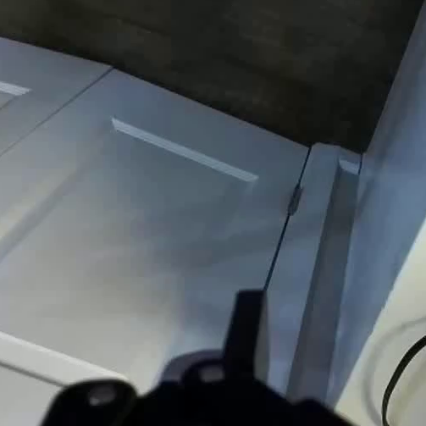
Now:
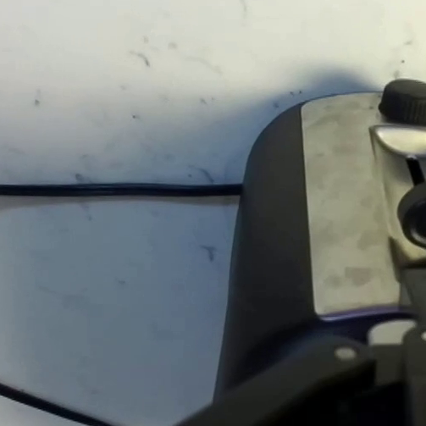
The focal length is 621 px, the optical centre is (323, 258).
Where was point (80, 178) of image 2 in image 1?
out of view
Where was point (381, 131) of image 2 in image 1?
out of view
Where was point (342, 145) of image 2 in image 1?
out of view
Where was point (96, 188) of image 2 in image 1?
out of view
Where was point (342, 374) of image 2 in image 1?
on the gripper
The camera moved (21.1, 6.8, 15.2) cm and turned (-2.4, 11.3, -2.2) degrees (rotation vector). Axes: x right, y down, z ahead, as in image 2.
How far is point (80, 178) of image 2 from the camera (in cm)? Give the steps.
Same point in image 1: out of view, so can't triangulate
Depth ≈ 35.0 cm
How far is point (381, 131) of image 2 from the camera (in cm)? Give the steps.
Same point in image 1: out of view, so can't triangulate
Depth ≈ 27.0 cm
